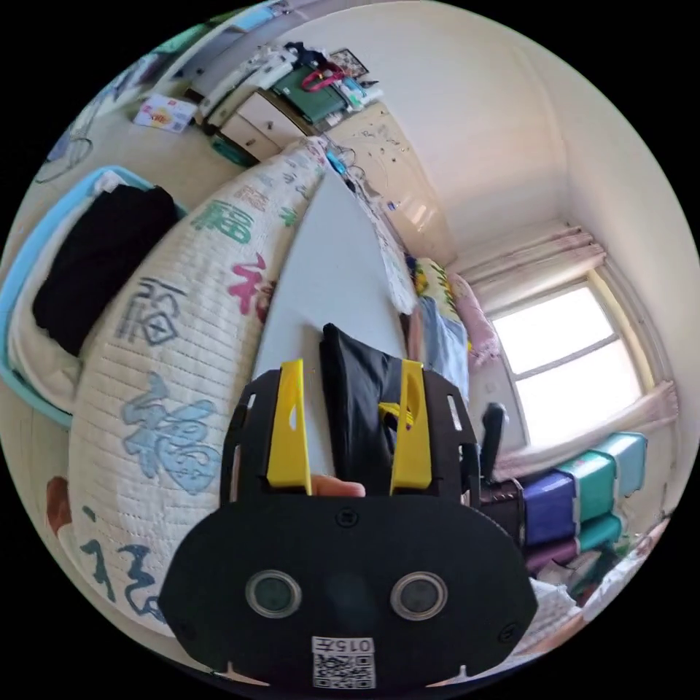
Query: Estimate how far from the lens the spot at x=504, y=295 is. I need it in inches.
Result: It's about 80.1 inches away.
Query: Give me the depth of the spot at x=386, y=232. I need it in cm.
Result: I'd say 172.8 centimeters.
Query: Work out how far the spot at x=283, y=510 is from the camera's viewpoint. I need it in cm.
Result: Approximately 4.6 centimeters.
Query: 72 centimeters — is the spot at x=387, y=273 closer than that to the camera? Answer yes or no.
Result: No
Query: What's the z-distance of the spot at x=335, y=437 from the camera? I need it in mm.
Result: 293 millimeters from the camera.
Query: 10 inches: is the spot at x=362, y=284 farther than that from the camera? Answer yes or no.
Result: Yes
